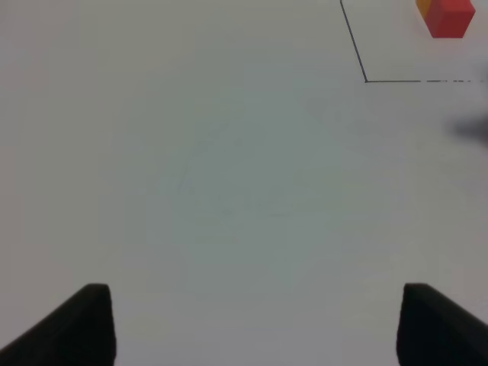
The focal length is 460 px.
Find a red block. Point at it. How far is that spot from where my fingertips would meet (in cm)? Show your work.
Where the fingertips would meet: pixel (260, 298), depth ≈ 12.4 cm
Red block: pixel (447, 19), depth ≈ 55.7 cm
Forward = object depth - fingertip depth = 55.7 - 12.4 = 43.3 cm
Right of the fingertips ≈ 23.5 cm
Down from the fingertips ≈ -22.9 cm
Total distance = sqrt(forward^2 + right^2 + down^2) = sqrt(43.3^2 + 23.5^2 + (-22.9)^2) = 54.3 cm
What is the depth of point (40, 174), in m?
0.423
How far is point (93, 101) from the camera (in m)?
0.483
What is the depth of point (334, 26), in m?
0.586
